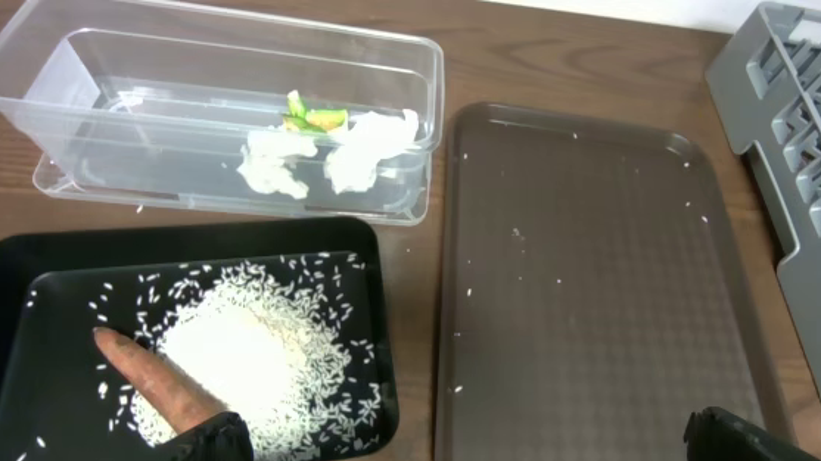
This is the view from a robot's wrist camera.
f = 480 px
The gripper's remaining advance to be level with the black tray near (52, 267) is 25.0 cm.
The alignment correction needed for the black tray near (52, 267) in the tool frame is 31.3 cm left and 8.7 cm down.
